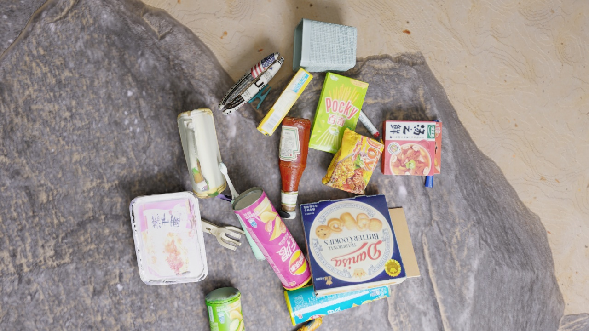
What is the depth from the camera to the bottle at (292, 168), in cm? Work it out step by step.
Opposite edges: (302, 118), (290, 219)
Real span across the view ≈ 20.6 cm
Span in the image = √((302 − 290)² + (219 − 118)²) = 102 px
Focal length ≈ 420 px
Distance = focal length × real span / span in the image = 420 × 20.6 / 102 = 84.8 cm
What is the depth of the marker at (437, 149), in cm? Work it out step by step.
Opposite edges: (440, 122), (430, 187)
Real span across the view ≈ 14.3 cm
Span in the image = √((440 − 430)² + (187 − 122)²) = 66 px
Distance = focal length × real span / span in the image = 420 × 14.3 / 66 = 91.0 cm
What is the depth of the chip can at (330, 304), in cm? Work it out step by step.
Opposite edges: (289, 314), (389, 287)
Real span across the view ≈ 21.3 cm
Span in the image = √((389 − 289)² + (314 − 287)²) = 104 px
Distance = focal length × real span / span in the image = 420 × 21.3 / 104 = 86.0 cm
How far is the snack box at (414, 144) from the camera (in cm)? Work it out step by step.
Opposite edges: (382, 137), (440, 137)
Real span across the view ≈ 12.0 cm
Span in the image = 440 − 382 = 58 px
Distance = focal length × real span / span in the image = 420 × 12.0 / 58 = 86.9 cm
